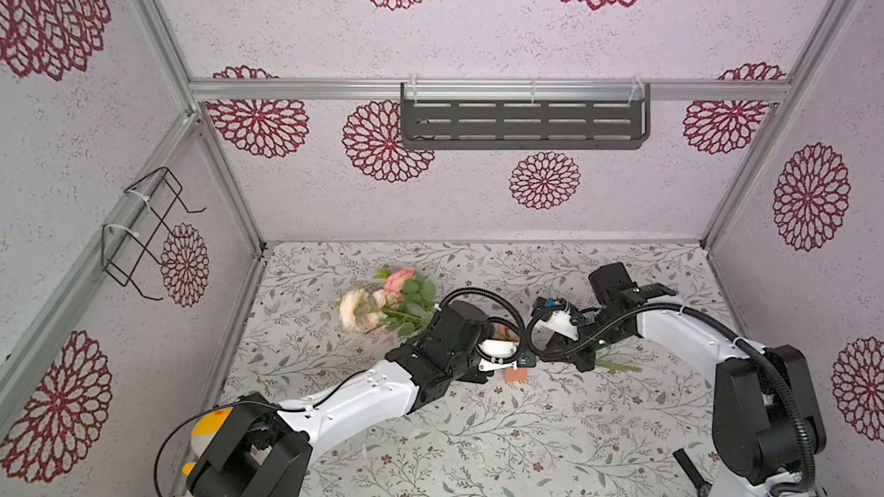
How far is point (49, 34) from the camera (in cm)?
64.7
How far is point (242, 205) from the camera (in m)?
1.159
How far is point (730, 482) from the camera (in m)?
0.575
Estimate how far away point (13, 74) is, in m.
0.595
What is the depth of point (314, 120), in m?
1.016
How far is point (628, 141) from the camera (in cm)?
95.3
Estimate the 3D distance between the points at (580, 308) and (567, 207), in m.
0.450
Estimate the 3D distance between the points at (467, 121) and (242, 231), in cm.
64.8
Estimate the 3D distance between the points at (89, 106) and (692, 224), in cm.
127.4
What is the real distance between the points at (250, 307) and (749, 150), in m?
1.195
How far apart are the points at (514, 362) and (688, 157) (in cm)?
70.0
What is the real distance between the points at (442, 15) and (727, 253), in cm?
90.4
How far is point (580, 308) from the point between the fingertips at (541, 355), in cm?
13.7
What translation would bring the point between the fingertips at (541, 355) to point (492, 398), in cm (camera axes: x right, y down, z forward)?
-9.2, 9.3, 4.7
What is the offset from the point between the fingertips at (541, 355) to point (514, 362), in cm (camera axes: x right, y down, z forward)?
-7.1, -1.3, -17.5
